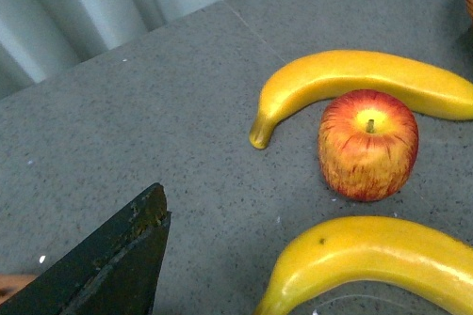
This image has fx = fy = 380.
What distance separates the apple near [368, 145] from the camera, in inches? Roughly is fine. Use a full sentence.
Seen from the camera, the apple near [368, 145] lies at a depth of 9 in.
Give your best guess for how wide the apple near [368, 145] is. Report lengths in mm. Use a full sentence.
For the apple near [368, 145], the width is 64 mm.
